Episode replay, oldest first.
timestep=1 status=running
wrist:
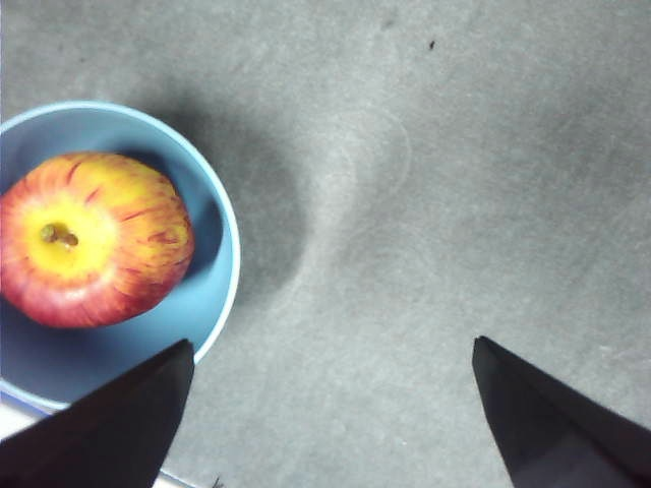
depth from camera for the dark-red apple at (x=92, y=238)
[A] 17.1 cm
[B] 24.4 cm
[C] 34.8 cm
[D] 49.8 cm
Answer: A
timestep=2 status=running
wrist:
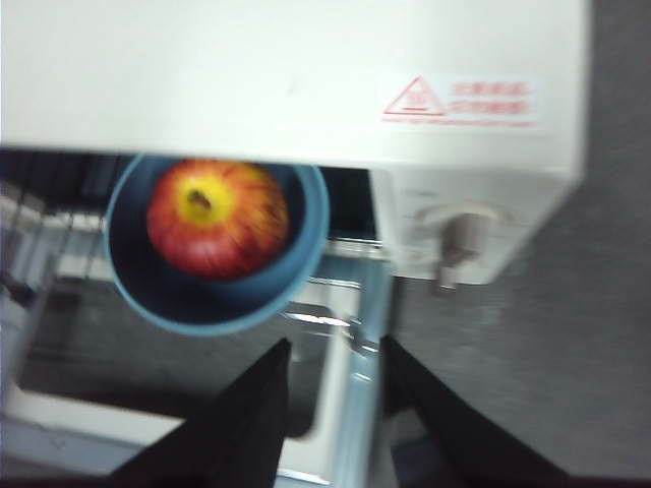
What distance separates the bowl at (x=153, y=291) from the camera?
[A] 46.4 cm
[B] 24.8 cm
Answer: B
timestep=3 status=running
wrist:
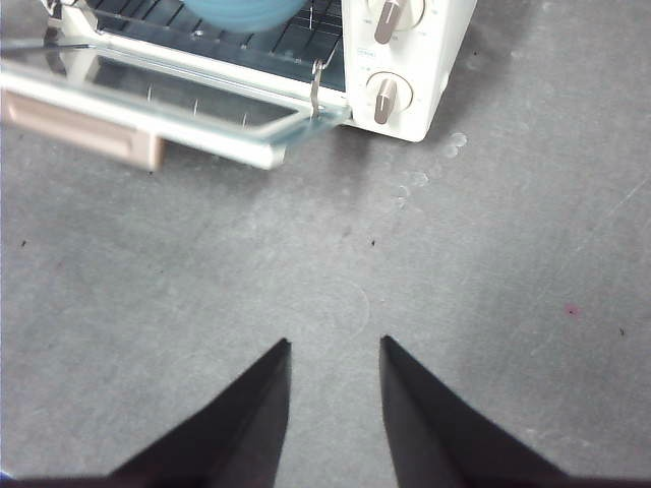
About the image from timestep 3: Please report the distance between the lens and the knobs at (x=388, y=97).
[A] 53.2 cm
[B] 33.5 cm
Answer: B
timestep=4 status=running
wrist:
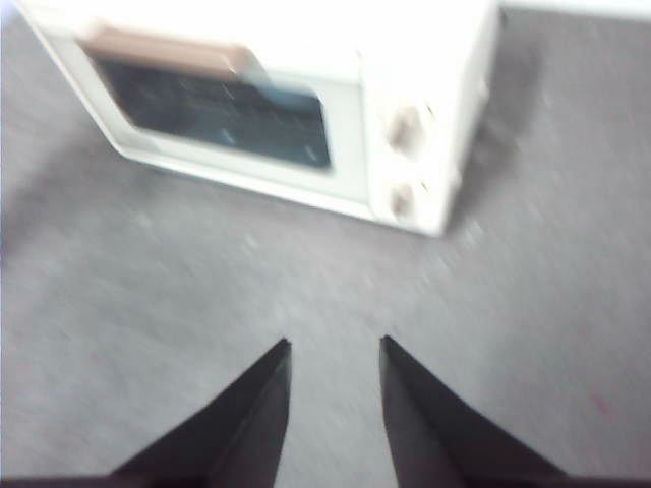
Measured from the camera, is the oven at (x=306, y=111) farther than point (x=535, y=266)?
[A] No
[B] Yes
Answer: A
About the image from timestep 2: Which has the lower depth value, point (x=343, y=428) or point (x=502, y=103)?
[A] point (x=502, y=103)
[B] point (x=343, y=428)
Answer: A
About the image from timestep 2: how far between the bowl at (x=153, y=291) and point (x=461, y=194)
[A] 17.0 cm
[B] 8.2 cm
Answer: A
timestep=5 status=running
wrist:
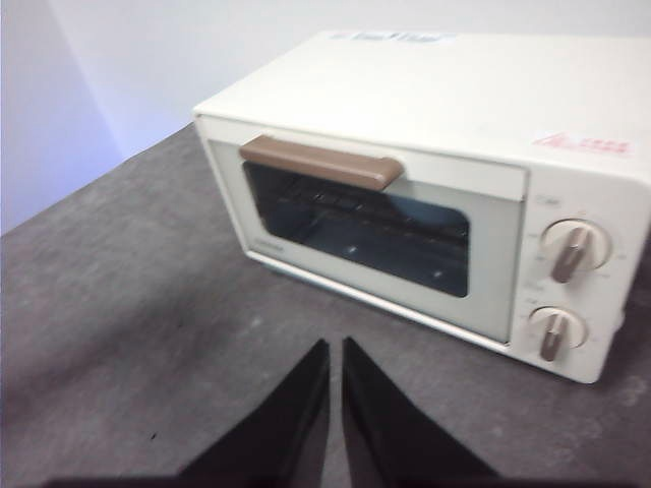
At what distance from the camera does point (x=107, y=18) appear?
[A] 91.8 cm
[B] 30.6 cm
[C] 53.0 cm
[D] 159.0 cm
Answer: A
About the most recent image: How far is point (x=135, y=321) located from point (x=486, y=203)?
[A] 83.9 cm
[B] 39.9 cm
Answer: B
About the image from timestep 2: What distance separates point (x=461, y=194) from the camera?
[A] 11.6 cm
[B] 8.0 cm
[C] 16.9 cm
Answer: C
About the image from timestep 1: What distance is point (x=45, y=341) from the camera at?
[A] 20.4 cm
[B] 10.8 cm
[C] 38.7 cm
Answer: A
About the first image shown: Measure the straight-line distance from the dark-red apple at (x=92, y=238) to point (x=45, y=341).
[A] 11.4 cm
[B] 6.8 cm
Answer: B
